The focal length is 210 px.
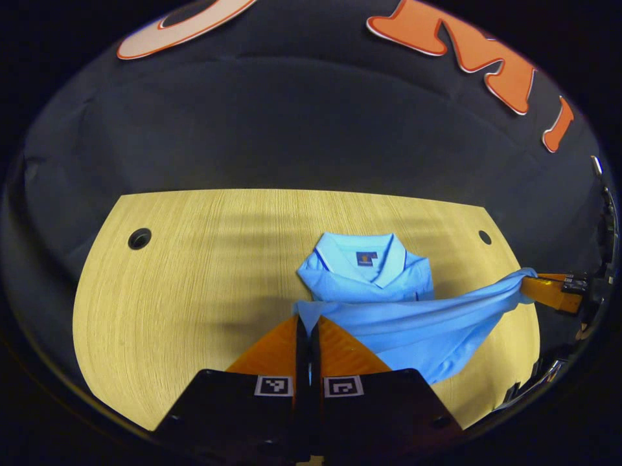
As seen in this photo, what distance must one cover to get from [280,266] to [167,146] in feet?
1.047

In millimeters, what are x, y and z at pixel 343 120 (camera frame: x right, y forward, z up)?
(51, 274, 199)

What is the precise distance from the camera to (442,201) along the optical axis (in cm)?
49.5

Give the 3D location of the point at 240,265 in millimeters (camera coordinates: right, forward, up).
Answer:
(-114, 314, -59)

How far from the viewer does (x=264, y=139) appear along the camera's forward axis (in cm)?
30.4

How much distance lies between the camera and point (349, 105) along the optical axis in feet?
0.818

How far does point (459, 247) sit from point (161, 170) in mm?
672

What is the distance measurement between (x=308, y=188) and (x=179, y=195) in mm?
297

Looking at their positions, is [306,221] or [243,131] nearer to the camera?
[243,131]

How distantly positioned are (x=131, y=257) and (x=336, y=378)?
1.378 ft

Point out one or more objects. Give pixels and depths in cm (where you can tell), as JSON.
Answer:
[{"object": "collar", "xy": [366, 260], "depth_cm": 33.1}, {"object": "light blue polo shirt", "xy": [392, 310]}]

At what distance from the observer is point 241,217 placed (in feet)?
1.261

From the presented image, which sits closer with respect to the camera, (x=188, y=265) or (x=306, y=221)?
(x=188, y=265)

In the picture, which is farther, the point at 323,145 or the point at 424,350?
the point at 323,145

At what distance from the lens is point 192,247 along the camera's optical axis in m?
0.325

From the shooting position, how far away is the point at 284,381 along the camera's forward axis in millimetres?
63

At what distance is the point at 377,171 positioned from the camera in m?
0.386

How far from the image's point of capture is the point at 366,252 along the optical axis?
34.3 centimetres
